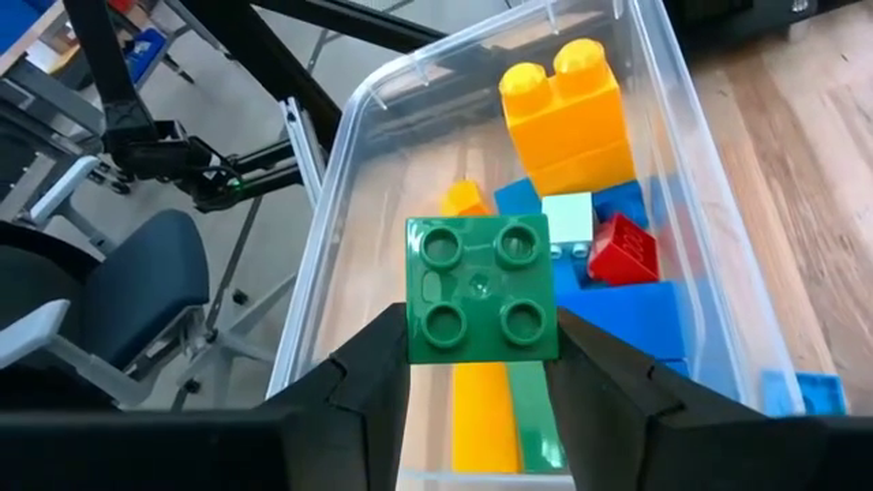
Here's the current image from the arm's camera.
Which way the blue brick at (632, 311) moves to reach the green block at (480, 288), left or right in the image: left.
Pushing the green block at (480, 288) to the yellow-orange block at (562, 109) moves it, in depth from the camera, farther
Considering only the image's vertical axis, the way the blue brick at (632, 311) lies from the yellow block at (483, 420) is up.
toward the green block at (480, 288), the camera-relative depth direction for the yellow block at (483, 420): closer
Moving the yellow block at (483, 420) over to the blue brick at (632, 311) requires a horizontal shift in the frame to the right.
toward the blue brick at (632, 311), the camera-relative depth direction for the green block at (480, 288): farther
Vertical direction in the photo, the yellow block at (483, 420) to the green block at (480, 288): up.
